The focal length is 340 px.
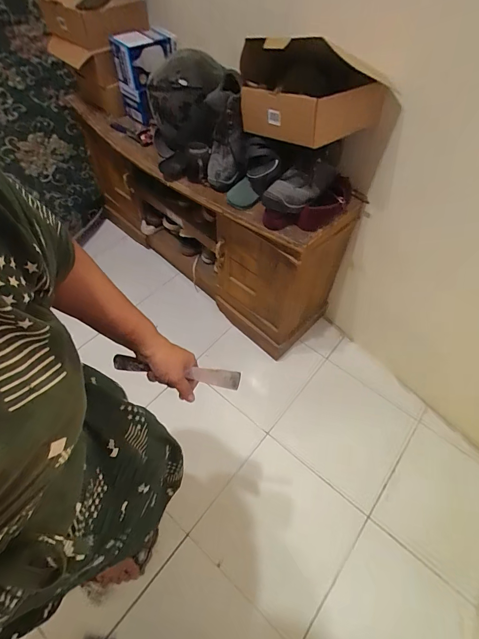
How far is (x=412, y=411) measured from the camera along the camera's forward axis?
117.0 centimetres

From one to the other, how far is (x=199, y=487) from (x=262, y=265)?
2.408 ft

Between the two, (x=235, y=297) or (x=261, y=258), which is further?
(x=235, y=297)

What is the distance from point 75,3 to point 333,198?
865mm

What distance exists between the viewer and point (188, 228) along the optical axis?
122.3cm

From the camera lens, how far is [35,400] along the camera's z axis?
237mm

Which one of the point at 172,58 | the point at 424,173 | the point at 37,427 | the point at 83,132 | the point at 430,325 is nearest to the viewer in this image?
the point at 37,427

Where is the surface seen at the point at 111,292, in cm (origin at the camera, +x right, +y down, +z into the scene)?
(-17.1, -3.7, 44.8)

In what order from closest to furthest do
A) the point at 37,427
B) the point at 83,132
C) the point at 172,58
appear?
1. the point at 37,427
2. the point at 172,58
3. the point at 83,132

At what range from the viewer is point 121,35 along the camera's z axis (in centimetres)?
91.4

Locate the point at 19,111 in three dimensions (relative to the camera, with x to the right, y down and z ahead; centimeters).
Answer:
(-86.0, -81.4, 131.7)

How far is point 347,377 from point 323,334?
7.67 inches

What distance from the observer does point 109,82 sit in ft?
3.442

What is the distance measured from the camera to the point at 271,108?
0.740 meters

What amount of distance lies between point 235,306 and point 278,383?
364 mm

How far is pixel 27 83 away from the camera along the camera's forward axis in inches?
50.62

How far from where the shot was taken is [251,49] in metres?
0.767

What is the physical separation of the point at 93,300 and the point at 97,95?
100.2 cm

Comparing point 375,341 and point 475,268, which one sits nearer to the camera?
point 475,268

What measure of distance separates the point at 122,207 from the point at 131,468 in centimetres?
117.9

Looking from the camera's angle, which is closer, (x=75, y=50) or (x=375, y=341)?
(x=75, y=50)

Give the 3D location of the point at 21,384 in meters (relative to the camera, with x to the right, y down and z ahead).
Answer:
(-0.149, 0.044, 0.231)

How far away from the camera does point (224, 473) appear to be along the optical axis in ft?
3.618
